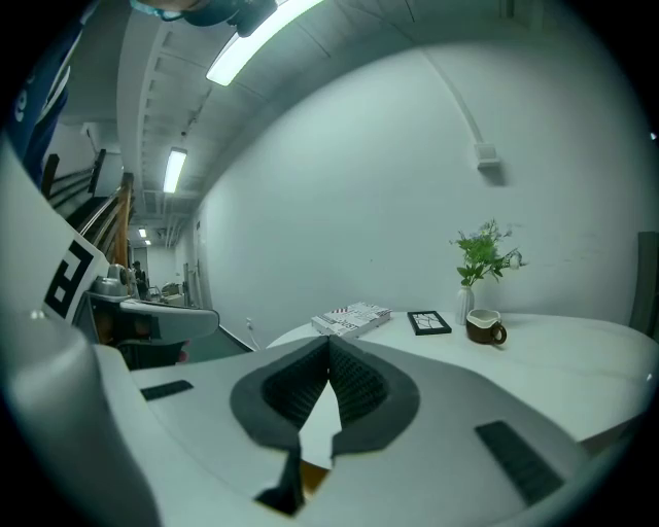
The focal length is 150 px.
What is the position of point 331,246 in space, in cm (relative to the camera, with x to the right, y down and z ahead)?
(0.5, -8.0, 78.8)

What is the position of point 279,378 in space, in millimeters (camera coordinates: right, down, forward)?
(-22, 52, 58)

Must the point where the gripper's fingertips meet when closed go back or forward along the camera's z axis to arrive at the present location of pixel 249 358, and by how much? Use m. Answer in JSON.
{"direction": "back", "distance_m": 0.038}

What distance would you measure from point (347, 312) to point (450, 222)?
1.706ft

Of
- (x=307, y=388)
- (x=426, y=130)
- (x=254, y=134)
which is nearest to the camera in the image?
(x=307, y=388)

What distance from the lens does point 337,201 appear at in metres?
0.752

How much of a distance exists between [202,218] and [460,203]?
10.075 feet

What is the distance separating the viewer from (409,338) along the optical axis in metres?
0.399

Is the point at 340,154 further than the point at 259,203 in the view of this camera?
No

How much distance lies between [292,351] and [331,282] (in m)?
0.720

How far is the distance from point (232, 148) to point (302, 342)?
2.273 metres

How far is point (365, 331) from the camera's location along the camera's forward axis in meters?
0.458

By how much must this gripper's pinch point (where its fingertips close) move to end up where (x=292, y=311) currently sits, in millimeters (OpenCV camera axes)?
(-237, 271, 873)

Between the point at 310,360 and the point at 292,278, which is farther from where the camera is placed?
the point at 292,278

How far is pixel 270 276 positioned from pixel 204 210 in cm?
202.0

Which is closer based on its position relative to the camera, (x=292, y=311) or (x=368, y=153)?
(x=368, y=153)

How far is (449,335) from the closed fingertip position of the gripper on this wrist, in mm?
467

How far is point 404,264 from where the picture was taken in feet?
1.964

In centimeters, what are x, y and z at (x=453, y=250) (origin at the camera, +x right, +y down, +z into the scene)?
(46.1, -4.3, 49.0)

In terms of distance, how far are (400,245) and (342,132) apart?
2.252 ft

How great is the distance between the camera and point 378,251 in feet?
2.152

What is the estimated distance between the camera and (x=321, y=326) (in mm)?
485

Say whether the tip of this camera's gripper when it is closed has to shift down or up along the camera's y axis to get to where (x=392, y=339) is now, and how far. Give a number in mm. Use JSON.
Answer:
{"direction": "down", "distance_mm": 173}

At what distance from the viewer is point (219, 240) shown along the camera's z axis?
1626 mm

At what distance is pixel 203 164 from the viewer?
5.750ft

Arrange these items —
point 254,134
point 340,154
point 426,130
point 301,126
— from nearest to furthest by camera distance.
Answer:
point 426,130, point 340,154, point 301,126, point 254,134

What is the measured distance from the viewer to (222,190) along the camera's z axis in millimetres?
1557
